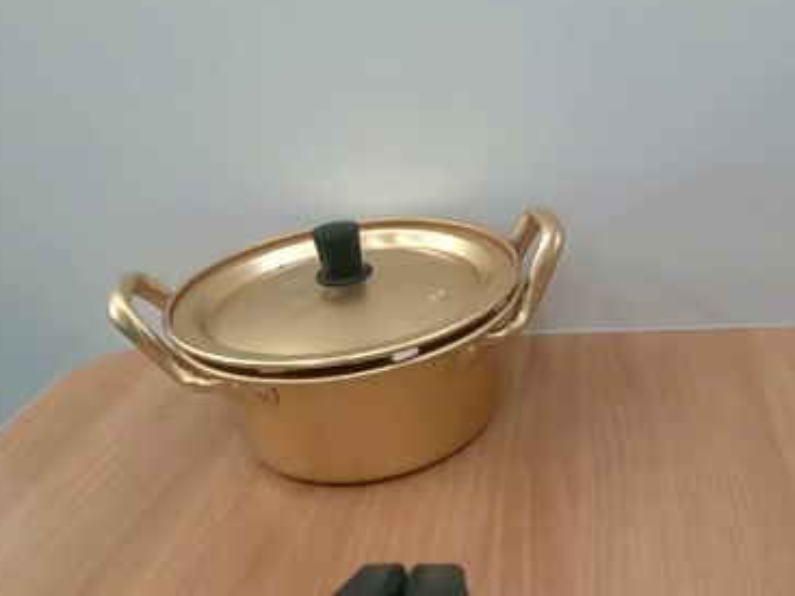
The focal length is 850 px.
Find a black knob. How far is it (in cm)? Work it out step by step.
Position in the image: (336, 237)
Opposite edges: (339, 221), (345, 284)
Size in the image = sqrt((345 - 339)**2 + (284 - 221)**2) = 63 px
Actual size ~ 2.9 cm
Depth = focal length * actual size / size in the image = 850 * 2.9 / 63 = 39.1 cm
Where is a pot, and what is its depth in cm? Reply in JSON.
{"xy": [349, 339], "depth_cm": 34.8}
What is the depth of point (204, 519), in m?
0.375
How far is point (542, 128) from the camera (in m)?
0.441
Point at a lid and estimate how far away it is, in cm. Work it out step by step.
Position in the image: (345, 291)
Opposite edges: (168, 313), (517, 275)
Size in the image = sqrt((517 - 168)**2 + (313 - 275)**2) = 351 px
Actual size ~ 16.4 cm
Depth = focal length * actual size / size in the image = 850 * 16.4 / 351 = 39.7 cm
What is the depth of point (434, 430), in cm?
37.8
